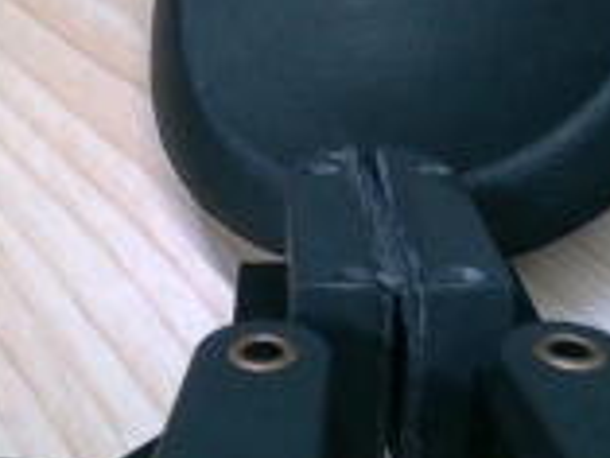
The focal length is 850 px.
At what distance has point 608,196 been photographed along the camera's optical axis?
95 millimetres

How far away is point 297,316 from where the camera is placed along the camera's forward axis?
0.254 feet

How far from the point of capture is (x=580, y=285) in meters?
0.124

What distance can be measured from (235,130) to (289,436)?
0.053 meters

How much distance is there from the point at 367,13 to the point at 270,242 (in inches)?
1.38

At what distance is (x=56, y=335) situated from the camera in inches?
5.37

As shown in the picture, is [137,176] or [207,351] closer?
[207,351]

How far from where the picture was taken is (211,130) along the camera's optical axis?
108 millimetres

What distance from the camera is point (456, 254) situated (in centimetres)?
7.8

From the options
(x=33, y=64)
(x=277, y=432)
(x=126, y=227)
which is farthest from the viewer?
(x=33, y=64)

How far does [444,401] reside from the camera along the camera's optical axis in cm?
7.8

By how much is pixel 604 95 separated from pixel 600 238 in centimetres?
3.9

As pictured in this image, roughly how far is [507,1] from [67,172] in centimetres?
8.4

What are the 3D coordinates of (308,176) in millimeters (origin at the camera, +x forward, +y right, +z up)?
(95, 0, 6)

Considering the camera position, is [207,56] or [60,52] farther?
[60,52]

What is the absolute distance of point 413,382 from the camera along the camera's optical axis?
0.254 feet

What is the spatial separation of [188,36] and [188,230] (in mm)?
36

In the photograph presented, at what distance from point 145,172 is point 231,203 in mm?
46

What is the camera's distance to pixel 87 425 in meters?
0.129

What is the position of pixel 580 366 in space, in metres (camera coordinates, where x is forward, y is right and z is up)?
(0.069, 0.022, -0.011)

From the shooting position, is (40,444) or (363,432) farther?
(40,444)

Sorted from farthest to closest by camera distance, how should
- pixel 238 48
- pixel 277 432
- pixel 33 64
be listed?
pixel 33 64 > pixel 238 48 > pixel 277 432

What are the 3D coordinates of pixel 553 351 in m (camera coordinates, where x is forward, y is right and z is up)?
(0.073, 0.021, -0.010)
